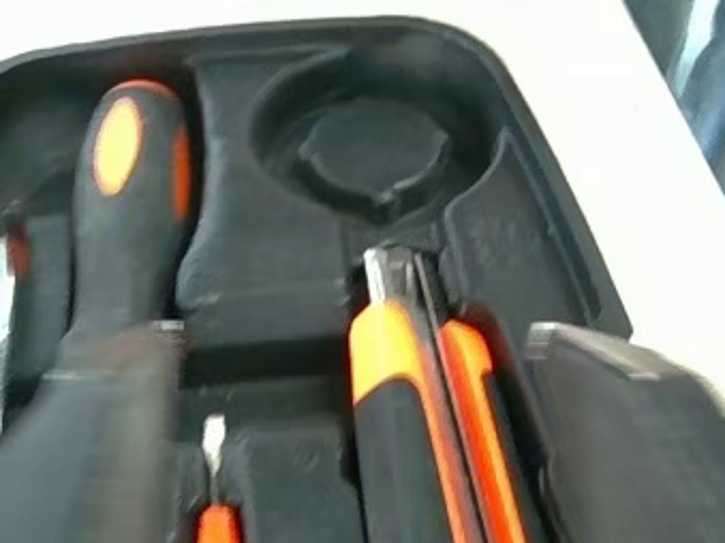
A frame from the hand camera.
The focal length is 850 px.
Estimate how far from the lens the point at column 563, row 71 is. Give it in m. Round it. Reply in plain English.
0.26 meters, roughly.
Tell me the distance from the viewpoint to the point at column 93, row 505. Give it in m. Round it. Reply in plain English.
It's about 0.07 meters away.
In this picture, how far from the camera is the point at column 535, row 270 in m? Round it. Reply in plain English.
0.17 meters, roughly.
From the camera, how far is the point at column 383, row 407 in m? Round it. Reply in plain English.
Its depth is about 0.15 meters.
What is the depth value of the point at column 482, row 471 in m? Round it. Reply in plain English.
0.15 meters.
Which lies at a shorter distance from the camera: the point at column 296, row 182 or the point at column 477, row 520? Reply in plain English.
The point at column 477, row 520.
